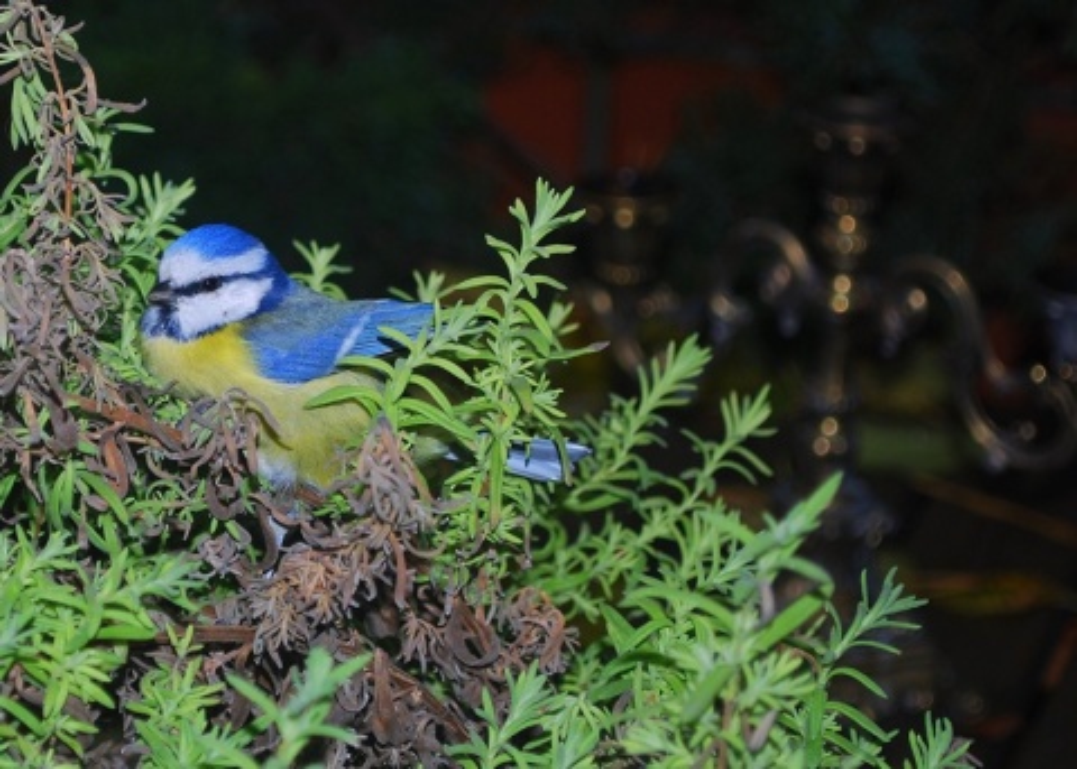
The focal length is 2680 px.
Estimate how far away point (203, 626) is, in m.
0.503
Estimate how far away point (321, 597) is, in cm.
48.8
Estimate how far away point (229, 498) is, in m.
0.502
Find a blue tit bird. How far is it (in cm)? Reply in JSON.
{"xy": [281, 350], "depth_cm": 62.9}
